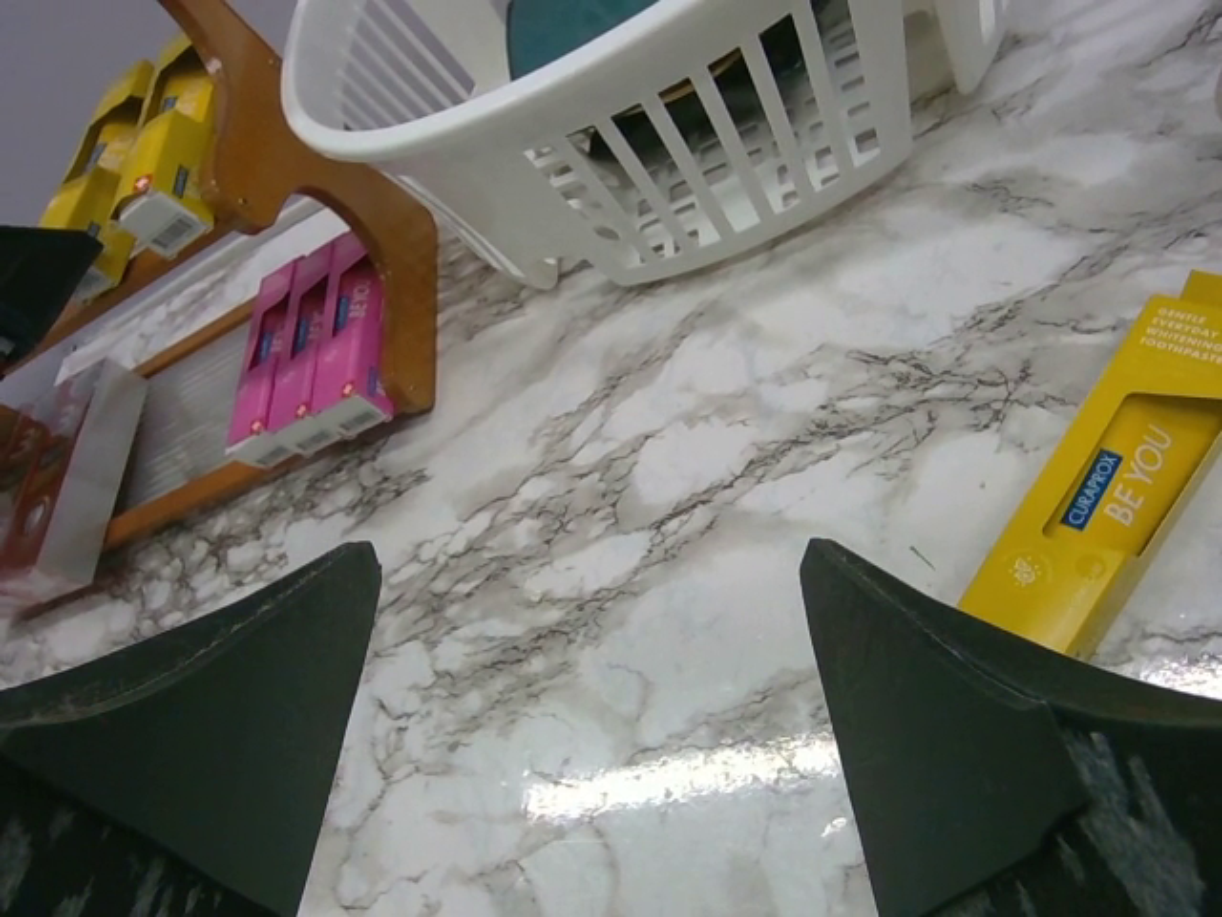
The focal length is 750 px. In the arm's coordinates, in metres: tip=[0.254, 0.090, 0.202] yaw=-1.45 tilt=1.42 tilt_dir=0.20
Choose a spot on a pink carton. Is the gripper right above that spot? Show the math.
Pink carton: at (350, 402)
Where the gripper would land: (833, 722)
Offset right in the picture ~ -0.240 m
Offset up in the picture ~ 0.196 m
Picture right, in the arm's axes = (cos(yaw), sin(yaw)) = (cos(-1.45), sin(-1.45)) = (0.121, -0.993)
Picture up, in the arm's axes = (-sin(yaw), cos(yaw)) = (0.993, 0.121)
Move = offset right * picture right + offset up * picture up = -0.240 * (0.121, -0.993) + 0.196 * (0.993, 0.121) = (0.166, 0.262) m
New position = tip + move = (0.254, 0.090) + (0.166, 0.262) = (0.420, 0.352) m
Length of the move = sqrt(0.166**2 + 0.262**2) = 0.310 m
Lined up (within 0.02 m)? 0.310 >= 0.02, so no
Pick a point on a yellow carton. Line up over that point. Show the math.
Yellow carton: at (1100, 507)
Where the gripper would land: (833, 722)
Offset right in the picture ~ 0.108 m
Offset up in the picture ~ 0.055 m
Picture right, in the arm's axes = (cos(yaw), sin(yaw)) = (cos(-1.45), sin(-1.45)) = (0.121, -0.993)
Picture up, in the arm's axes = (-sin(yaw), cos(yaw)) = (0.993, 0.121)
Move = offset right * picture right + offset up * picture up = 0.108 * (0.121, -0.993) + 0.055 * (0.993, 0.121) = (0.068, -0.101) m
New position = tip + move = (0.254, 0.090) + (0.068, -0.101) = (0.322, -0.011) m
Length of the move = sqrt(0.068**2 + (-0.101)**2) = 0.122 m
Lined up already (within 0.02 m)? 0.122 >= 0.02, so no
